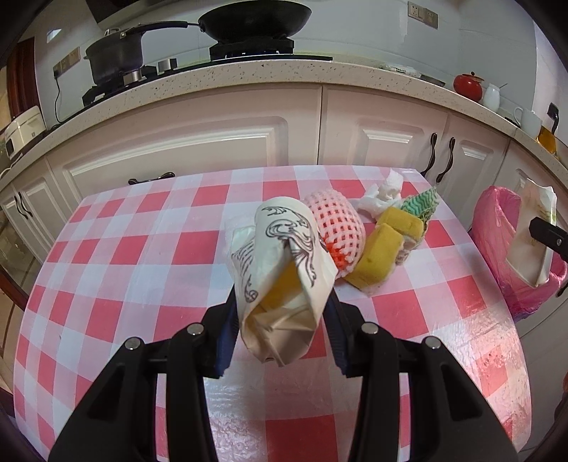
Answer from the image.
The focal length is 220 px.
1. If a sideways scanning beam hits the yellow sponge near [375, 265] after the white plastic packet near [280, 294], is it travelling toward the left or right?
right
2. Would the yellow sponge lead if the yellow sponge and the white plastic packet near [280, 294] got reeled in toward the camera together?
no
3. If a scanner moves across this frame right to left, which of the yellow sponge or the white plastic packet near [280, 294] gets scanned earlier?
the yellow sponge
